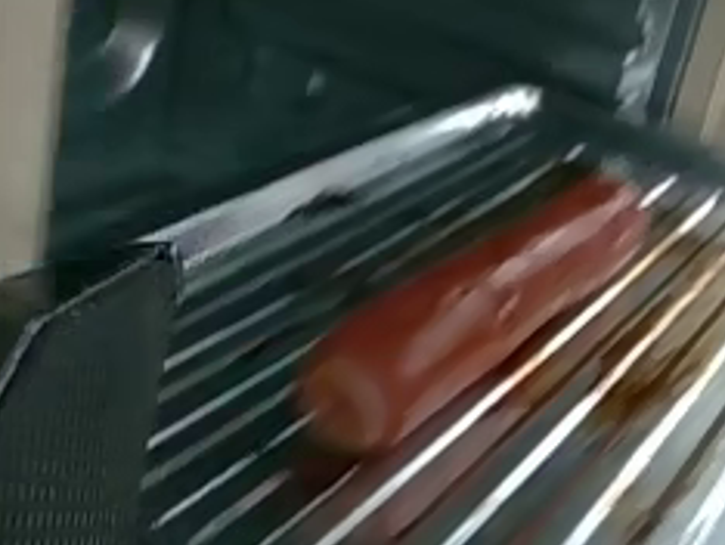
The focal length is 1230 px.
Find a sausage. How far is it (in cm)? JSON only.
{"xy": [435, 332], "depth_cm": 24.2}
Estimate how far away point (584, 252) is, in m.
0.29
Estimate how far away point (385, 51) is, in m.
0.39
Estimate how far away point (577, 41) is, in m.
0.39
